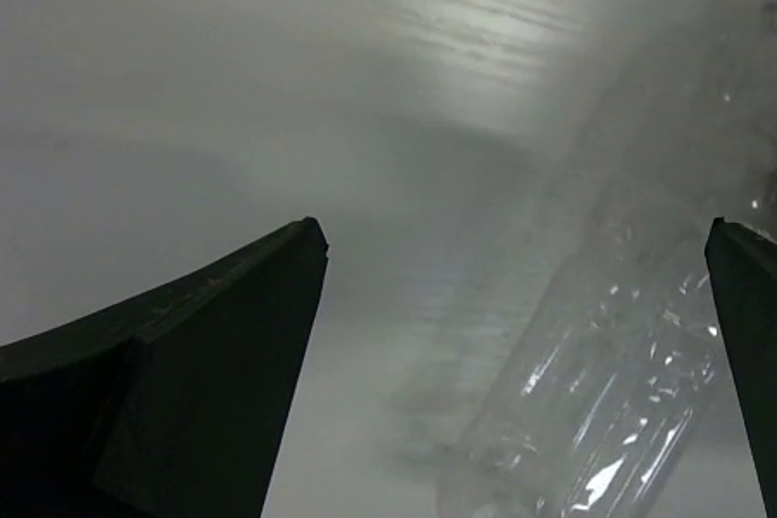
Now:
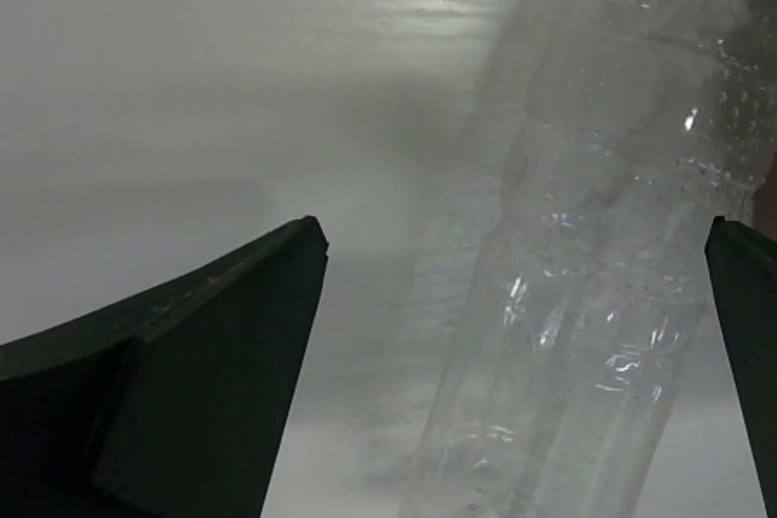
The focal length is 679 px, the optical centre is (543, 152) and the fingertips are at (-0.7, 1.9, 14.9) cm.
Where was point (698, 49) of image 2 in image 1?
[773, 141]
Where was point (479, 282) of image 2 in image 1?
[542, 304]
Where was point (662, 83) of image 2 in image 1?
[737, 163]
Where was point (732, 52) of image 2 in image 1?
out of view
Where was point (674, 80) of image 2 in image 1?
[748, 162]
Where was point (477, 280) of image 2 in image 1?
[540, 302]
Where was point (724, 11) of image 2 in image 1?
out of view
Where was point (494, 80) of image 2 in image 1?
[587, 135]
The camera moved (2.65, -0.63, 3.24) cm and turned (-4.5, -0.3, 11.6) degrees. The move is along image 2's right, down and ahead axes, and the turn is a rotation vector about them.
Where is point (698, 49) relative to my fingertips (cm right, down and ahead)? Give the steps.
Match in image 1: (773, 141)
Lens distortion: small
Without the rotation = (773, 141) rotated by (4.5, 0.3, -11.6) degrees = (766, 41)
Parallax in x = 766 − 698 = 68 px
Pixels from centre = 766 − 543 = 223 px
Depth = (focal length × move right − pixels from centre × move ahead) / parallax = (679 × 2.65 − 223 × 3.24) / 68 = (1799.35 − 722.52) / 68 = 1076.83 / 68 = 15.8 cm
Right of the camera = (x − centre x) × depth / focal length = (698 − 543) × 15.8 / 679 = 3.6 cm
Down from the camera = (y − centre y) × depth / focal length = (49 − 152) × 15.8 / 679 = -2.4 cm
From the fingertips = (right, down, depth) − fingertips = (3.6, -2.4, 15.8) − (-0.7, 1.9, 14.9) = (4.3, -4.3, 0.9) cm
Is that point where the fingertips would close? no
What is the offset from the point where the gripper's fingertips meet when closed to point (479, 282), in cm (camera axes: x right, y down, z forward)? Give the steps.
Match in image 1: (542, 304)
Lens distortion: small
Without the rotation = (542, 304) rotated by (4.5, 0.3, -11.6) degrees = (570, 246)
Parallax in x = 570 − 479 = 91 px
Pixels from centre = 570 − 543 = 27 px
Depth = (focal length × move right − pixels from centre × move ahead) / parallax = (679 × 2.65 − 27 × 3.24) / 91 = (1799.35 − 87.48) / 91 = 1711.87 / 91 = 18.8 cm
Right of the camera = (x − centre x) × depth / focal length = (479 − 543) × 18.8 / 679 = -1.8 cm
Down from the camera = (y − centre y) × depth / focal length = (282 − 152) × 18.8 / 679 = 3.6 cm
From the fingertips = (right, down, depth) − fingertips = (-1.8, 3.6, 18.8) − (-0.7, 1.9, 14.9) = (-1.1, 1.7, 3.9) cm
Is that point where the fingertips would close? no
